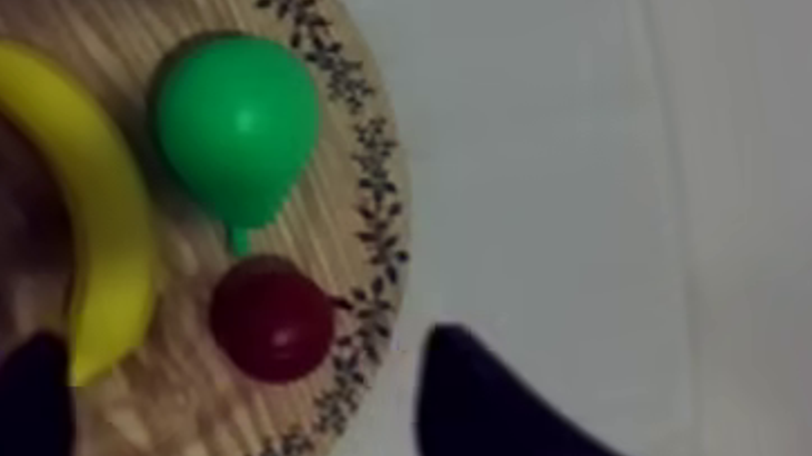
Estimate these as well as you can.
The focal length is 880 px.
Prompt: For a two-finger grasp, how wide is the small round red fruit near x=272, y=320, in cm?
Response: approximately 5.3 cm

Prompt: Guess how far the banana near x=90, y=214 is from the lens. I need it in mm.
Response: approximately 321 mm

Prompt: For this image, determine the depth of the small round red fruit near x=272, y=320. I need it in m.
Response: approximately 0.343 m

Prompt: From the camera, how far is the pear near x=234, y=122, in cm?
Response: approximately 32.4 cm

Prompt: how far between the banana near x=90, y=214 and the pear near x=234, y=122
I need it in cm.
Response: approximately 6.4 cm

